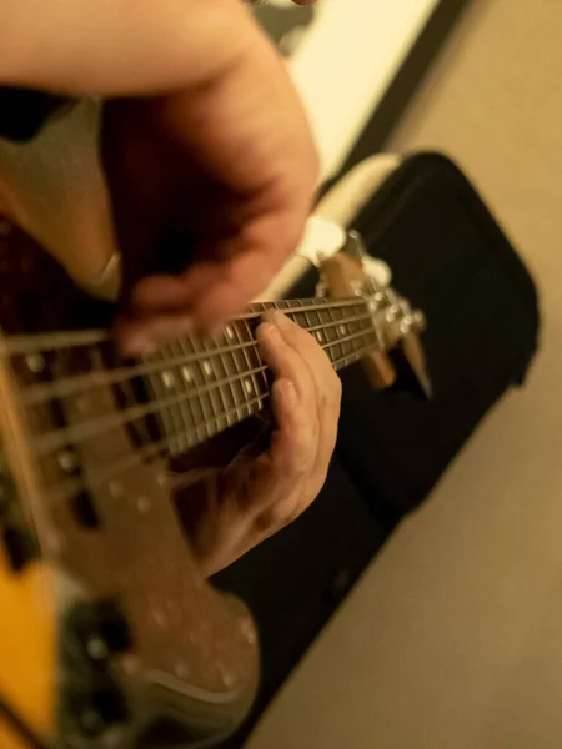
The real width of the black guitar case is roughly 33.9 centimetres.
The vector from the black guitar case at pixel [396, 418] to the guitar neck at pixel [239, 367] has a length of 70.8 centimetres.
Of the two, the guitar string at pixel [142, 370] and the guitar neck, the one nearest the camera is the guitar string.
